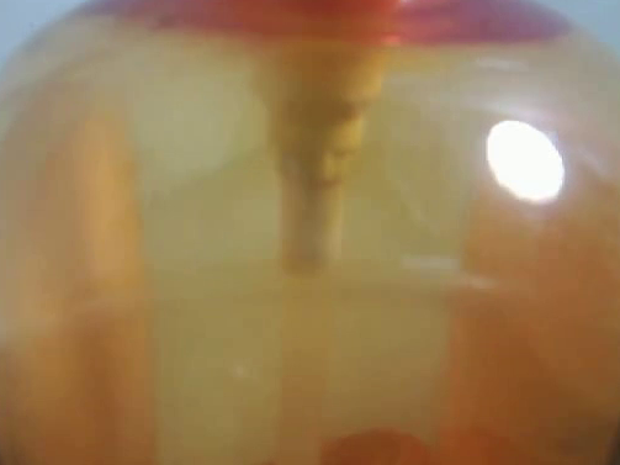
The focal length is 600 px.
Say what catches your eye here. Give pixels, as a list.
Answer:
- bottle (314,294)

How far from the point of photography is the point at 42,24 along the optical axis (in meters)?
0.434

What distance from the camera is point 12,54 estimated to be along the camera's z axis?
441 millimetres

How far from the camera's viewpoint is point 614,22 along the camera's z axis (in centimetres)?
44.0

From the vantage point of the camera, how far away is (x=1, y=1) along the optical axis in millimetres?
418
